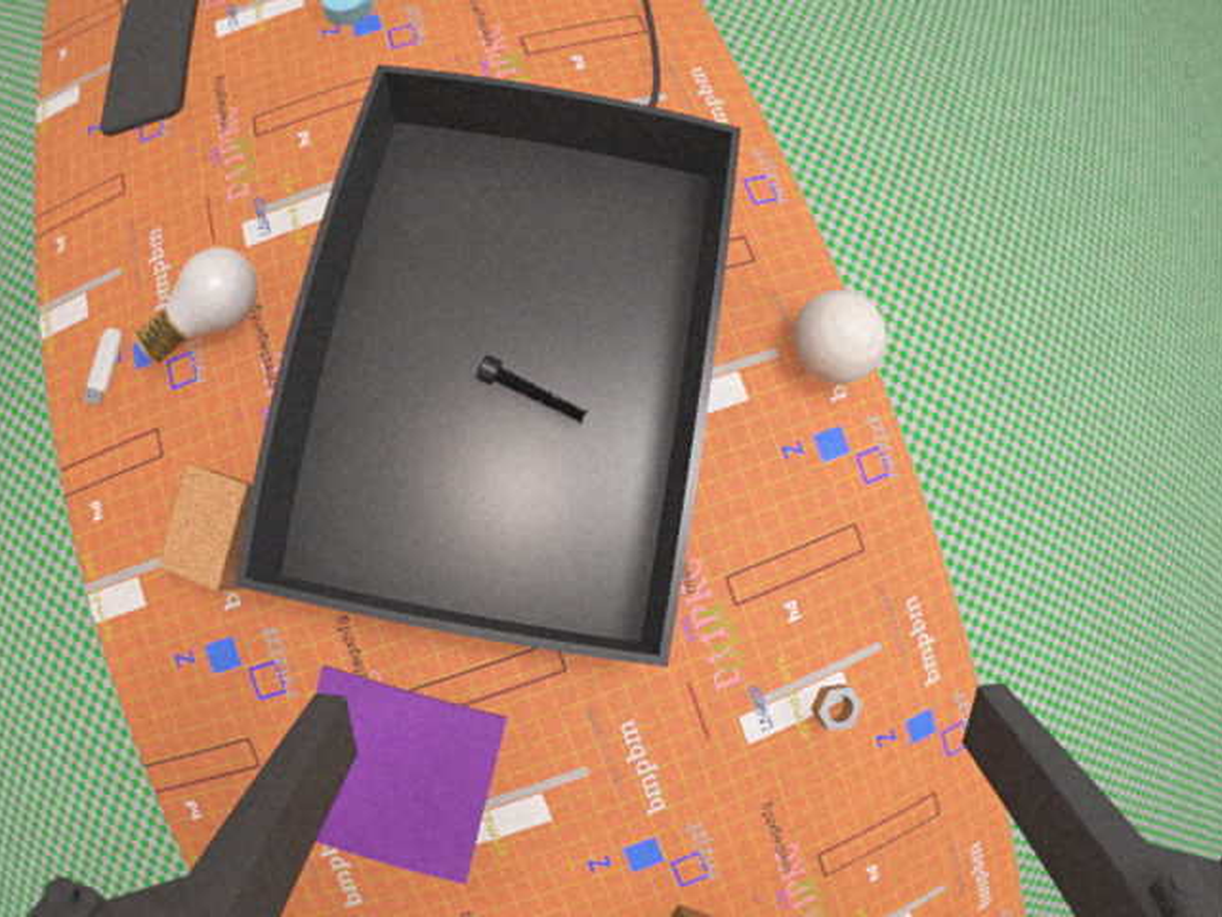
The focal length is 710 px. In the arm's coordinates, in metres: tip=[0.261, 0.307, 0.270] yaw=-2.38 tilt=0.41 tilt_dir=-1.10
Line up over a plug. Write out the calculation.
Plug: pixel (104, 365)
Going straight down, the gripper lands at: (564, 605)
Offset right in the image ≈ -0.298 m
Offset up in the image ≈ 0.136 m
Image right, in the arm's axes = (cos(yaw), sin(yaw)) = (cos(-2.38), sin(-2.38)) = (-0.724, -0.690)
Image up, in the arm's axes = (-sin(yaw), cos(yaw)) = (0.690, -0.724)
Move = offset right × image right + offset up × image up = -0.298 × (-0.724, -0.690) + 0.136 × (0.690, -0.724) = (0.310, 0.107) m
Goal = tip + move = (0.261, 0.307) + (0.310, 0.107) = (0.571, 0.414) m
Distance to move = √(0.310² + 0.107²) = 0.328 m
Lined up before moving (within 0.02 m)? 0.328 ≥ 0.02, so no
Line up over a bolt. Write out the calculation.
Bolt: pixel (526, 388)
Going straight down, the gripper lands at: (564, 605)
Offset right in the image ≈ -0.023 m
Offset up in the image ≈ 0.121 m
Image right, in the arm's axes = (cos(yaw), sin(yaw)) = (cos(-2.38), sin(-2.38)) = (-0.724, -0.690)
Image up, in the arm's axes = (-sin(yaw), cos(yaw)) = (0.690, -0.724)
Move = offset right × image right + offset up × image up = -0.023 × (-0.724, -0.690) + 0.121 × (0.690, -0.724) = (0.100, -0.072) m
Goal = tip + move = (0.261, 0.307) + (0.100, -0.072) = (0.361, 0.235) m
Distance to move = √(0.100² + (-0.072)²) = 0.123 m
Lined up before moving (within 0.02 m)? 0.123 ≥ 0.02, so no
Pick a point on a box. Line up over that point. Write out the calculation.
Box: pixel (207, 528)
Going straight down, the gripper lands at: (564, 605)
Offset right in the image ≈ -0.196 m
Offset up in the image ≈ 0.038 m
Image right, in the arm's axes = (cos(yaw), sin(yaw)) = (cos(-2.38), sin(-2.38)) = (-0.724, -0.690)
Image up, in the arm's axes = (-sin(yaw), cos(yaw)) = (0.690, -0.724)
Move = offset right × image right + offset up × image up = -0.196 × (-0.724, -0.690) + 0.038 × (0.690, -0.724) = (0.168, 0.108) m
Goal = tip + move = (0.261, 0.307) + (0.168, 0.108) = (0.429, 0.415) m
Distance to move = √(0.168² + 0.108²) = 0.200 m
Lined up before moving (within 0.02 m)? 0.200 ≥ 0.02, so no
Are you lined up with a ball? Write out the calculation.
Ball: pixel (839, 337)
Going straight down, the gripper lands at: (564, 605)
Offset right in the image ≈ 0.149 m
Offset up in the image ≈ 0.149 m
Image right, in the arm's axes = (cos(yaw), sin(yaw)) = (cos(-2.38), sin(-2.38)) = (-0.724, -0.690)
Image up, in the arm's axes = (-sin(yaw), cos(yaw)) = (0.690, -0.724)
Move = offset right × image right + offset up × image up = 0.149 × (-0.724, -0.690) + 0.149 × (0.690, -0.724) = (-0.005, -0.211) m
Goal = tip + move = (0.261, 0.307) + (-0.005, -0.211) = (0.256, 0.096) m
Distance to move = √((-0.005)² + (-0.211)²) = 0.211 m
Lined up (within 0.02 m)? 0.211 ≥ 0.02, so no
